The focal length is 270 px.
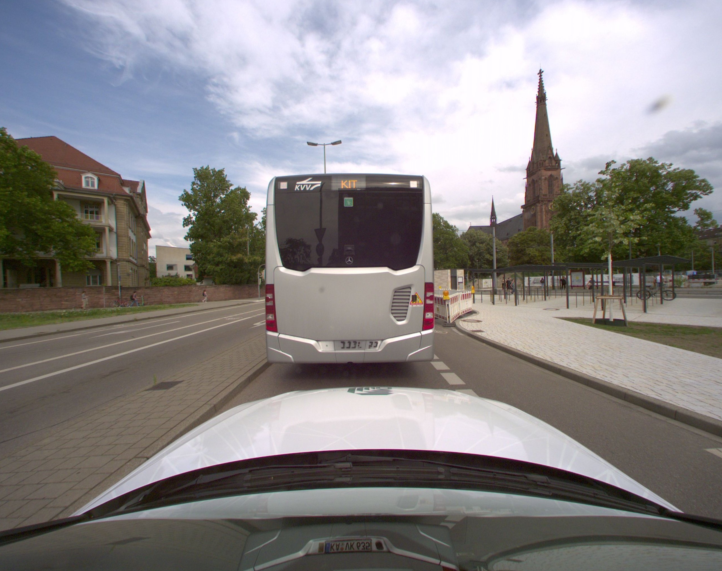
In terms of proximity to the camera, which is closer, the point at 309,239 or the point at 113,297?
the point at 309,239

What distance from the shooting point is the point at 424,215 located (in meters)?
3.98

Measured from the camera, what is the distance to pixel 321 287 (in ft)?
12.9

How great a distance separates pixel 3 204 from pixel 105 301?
1068cm

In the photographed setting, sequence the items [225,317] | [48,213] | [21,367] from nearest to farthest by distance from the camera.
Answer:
[21,367]
[225,317]
[48,213]

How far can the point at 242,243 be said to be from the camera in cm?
4193

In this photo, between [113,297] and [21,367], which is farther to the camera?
[113,297]

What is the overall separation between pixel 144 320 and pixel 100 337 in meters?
7.57

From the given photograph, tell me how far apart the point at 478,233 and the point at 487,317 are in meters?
72.7

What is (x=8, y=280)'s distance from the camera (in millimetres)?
32317

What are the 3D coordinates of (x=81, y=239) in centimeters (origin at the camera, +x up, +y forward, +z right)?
(476, 2880, -2904)

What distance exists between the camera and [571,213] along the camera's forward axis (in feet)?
170

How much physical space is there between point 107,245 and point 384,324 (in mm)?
47606

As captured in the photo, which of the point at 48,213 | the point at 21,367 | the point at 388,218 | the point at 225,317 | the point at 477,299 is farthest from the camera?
the point at 48,213

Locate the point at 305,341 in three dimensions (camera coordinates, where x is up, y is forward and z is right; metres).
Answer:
(-0.79, 3.90, -0.79)

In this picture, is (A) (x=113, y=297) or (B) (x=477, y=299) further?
(A) (x=113, y=297)

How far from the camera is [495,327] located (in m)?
8.78

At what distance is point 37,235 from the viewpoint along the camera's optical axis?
29.8m

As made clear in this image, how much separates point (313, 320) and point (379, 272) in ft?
3.87

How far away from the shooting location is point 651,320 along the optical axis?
10.4m

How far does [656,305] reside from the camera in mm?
14246

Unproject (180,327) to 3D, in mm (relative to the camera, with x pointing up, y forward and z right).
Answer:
(-1910, 12816, -8403)

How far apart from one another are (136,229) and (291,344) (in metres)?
61.2
